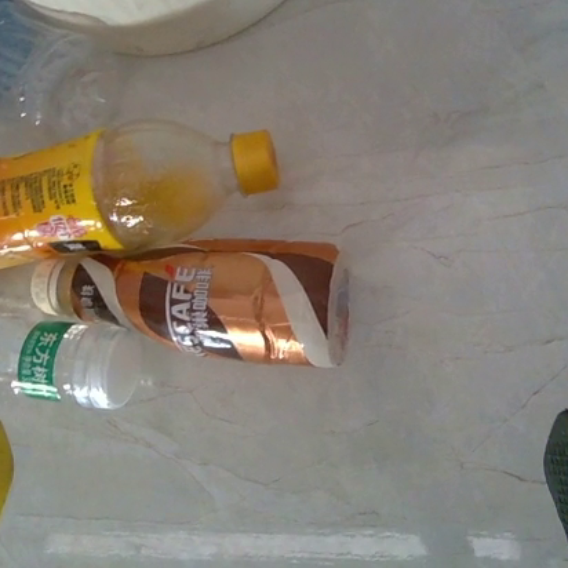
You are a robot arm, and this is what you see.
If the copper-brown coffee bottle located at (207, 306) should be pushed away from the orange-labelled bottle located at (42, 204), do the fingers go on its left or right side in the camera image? left
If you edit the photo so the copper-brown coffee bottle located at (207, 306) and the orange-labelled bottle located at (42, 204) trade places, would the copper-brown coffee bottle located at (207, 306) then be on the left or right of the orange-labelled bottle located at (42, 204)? left
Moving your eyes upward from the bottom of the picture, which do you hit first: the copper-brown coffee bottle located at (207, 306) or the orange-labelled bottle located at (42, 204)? the copper-brown coffee bottle
